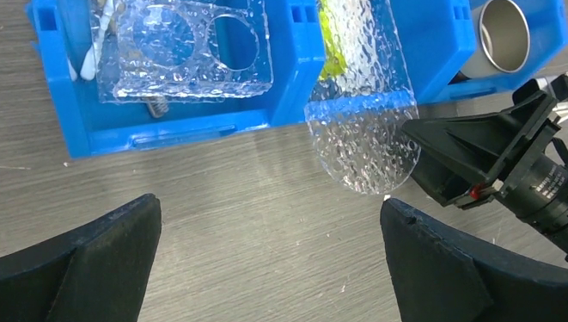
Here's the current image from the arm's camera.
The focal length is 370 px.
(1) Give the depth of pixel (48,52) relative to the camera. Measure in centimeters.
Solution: 17.7 cm
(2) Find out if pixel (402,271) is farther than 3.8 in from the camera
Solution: yes
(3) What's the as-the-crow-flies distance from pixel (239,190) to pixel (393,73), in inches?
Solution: 7.0 in
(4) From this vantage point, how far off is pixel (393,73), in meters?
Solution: 0.347 m
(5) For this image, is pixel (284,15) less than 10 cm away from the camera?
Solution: no
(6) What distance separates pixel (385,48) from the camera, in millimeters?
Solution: 346 mm
